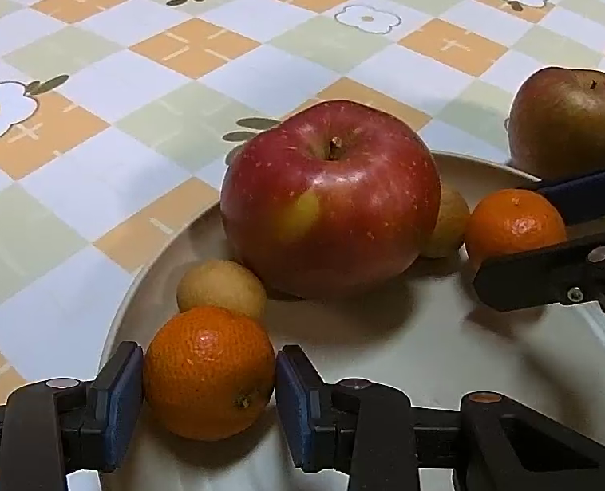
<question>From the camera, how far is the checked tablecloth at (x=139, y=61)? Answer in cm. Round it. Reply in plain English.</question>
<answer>About 32 cm.</answer>
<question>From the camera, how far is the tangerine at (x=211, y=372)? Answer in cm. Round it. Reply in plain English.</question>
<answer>About 14 cm.</answer>
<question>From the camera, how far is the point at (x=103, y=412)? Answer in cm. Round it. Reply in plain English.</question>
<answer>About 11 cm.</answer>
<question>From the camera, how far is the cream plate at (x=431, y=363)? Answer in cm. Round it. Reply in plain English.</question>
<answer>About 20 cm.</answer>
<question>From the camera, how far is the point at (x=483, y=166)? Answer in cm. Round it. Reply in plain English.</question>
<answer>About 23 cm.</answer>
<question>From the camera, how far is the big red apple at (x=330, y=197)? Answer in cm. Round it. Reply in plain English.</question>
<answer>About 17 cm.</answer>
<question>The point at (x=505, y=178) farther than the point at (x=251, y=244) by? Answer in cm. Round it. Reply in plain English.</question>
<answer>5 cm farther.</answer>
